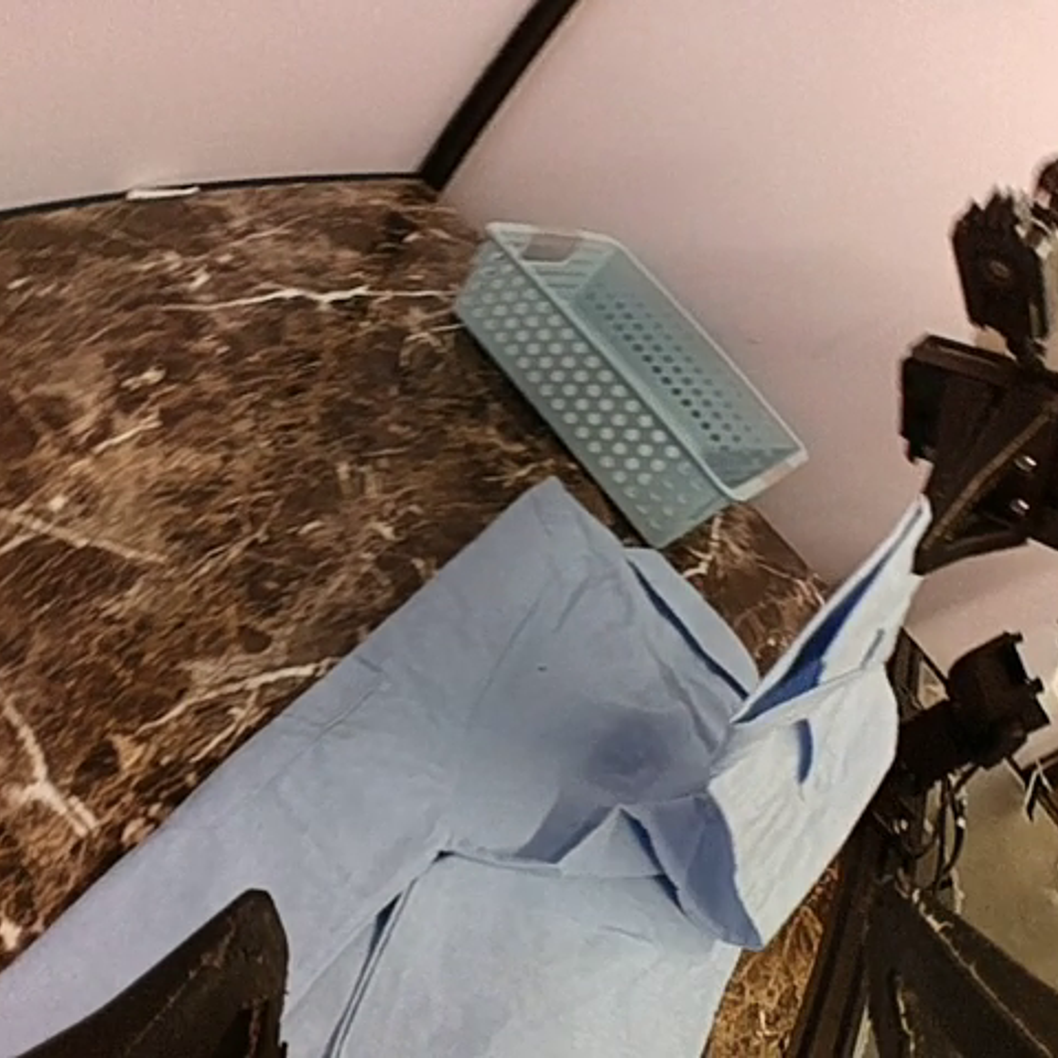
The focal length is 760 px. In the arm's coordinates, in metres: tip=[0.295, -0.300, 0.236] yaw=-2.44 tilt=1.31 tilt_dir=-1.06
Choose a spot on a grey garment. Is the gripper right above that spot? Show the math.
Grey garment: at (503, 964)
Spot straight below the gripper: (236, 1046)
Offset right in the picture ≈ 0.103 m
Offset up in the picture ≈ 0.056 m
Picture right, in the arm's axes = (cos(yaw), sin(yaw)) = (cos(-2.44), sin(-2.44)) = (-0.764, -0.645)
Picture up, in the arm's axes = (-sin(yaw), cos(yaw)) = (0.645, -0.764)
Move = offset right × picture right + offset up × picture up = 0.103 × (-0.764, -0.645) + 0.056 × (0.645, -0.764) = (-0.043, -0.109) m
Goal = tip + move = (0.295, -0.300) + (-0.043, -0.109) = (0.252, -0.409) m
Length of the move = √((-0.043)² + (-0.109)²) = 0.117 m
Lined up (within 0.02 m)? 0.117 ≥ 0.02, so no
